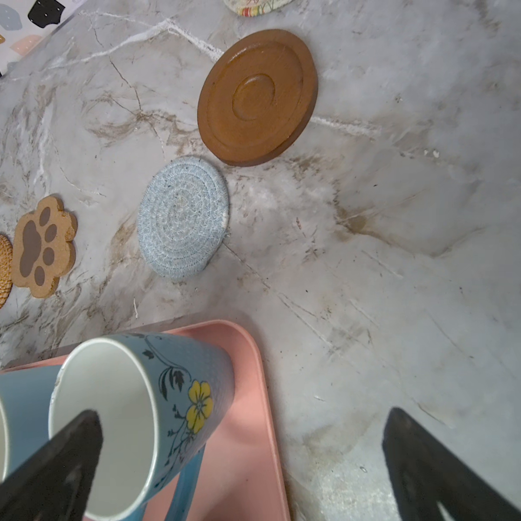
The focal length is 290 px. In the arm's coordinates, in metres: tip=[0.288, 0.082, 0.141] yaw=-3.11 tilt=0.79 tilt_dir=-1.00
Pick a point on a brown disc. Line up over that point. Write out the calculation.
Brown disc: pixel (258, 94)
Where the gripper would land: (323, 366)
Error right in the image ≈ -0.039 m
Error up in the image ≈ 0.206 m
Image right, in the arm's axes = (cos(yaw), sin(yaw)) = (cos(-3.11), sin(-3.11)) = (-1.000, -0.032)
Image up, in the arm's axes = (-sin(yaw), cos(yaw)) = (0.032, -1.000)
Move = error right × image right + error up × image up = -0.039 × (-1.000, -0.032) + 0.206 × (0.032, -1.000) = (0.046, -0.205) m
Goal = tip + move = (0.288, 0.082) + (0.046, -0.205) = (0.334, -0.123) m
Length of the move = √(0.046² + (-0.205)²) = 0.210 m
Lined up before moving (within 0.02 m)? 0.210 ≥ 0.02, so no
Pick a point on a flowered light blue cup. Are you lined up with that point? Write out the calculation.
Flowered light blue cup: pixel (157, 382)
Where the gripper would land: (323, 366)
Error right in the image ≈ -0.057 m
Error up in the image ≈ 0.004 m
Image right, in the arm's axes = (cos(yaw), sin(yaw)) = (cos(-3.11), sin(-3.11)) = (-1.000, -0.032)
Image up, in the arm's axes = (-sin(yaw), cos(yaw)) = (0.032, -1.000)
Move = error right × image right + error up × image up = -0.057 × (-1.000, -0.032) + 0.004 × (0.032, -1.000) = (0.057, -0.002) m
Goal = tip + move = (0.288, 0.082) + (0.057, -0.002) = (0.345, 0.080) m
Length of the move = √(0.057² + (-0.002)²) = 0.057 m
Lined up (within 0.02 m)? 0.057 ≥ 0.02, so no
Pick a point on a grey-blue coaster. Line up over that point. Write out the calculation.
Grey-blue coaster: pixel (183, 209)
Where the gripper would land: (323, 366)
Error right in the image ≈ -0.116 m
Error up in the image ≈ 0.124 m
Image right, in the arm's axes = (cos(yaw), sin(yaw)) = (cos(-3.11), sin(-3.11)) = (-1.000, -0.032)
Image up, in the arm's axes = (-sin(yaw), cos(yaw)) = (0.032, -1.000)
Move = error right × image right + error up × image up = -0.116 × (-1.000, -0.032) + 0.124 × (0.032, -1.000) = (0.120, -0.120) m
Goal = tip + move = (0.288, 0.082) + (0.120, -0.120) = (0.408, -0.038) m
Length of the move = √(0.120² + (-0.120)²) = 0.170 m
Lined up before moving (within 0.02 m)? 0.170 ≥ 0.02, so no
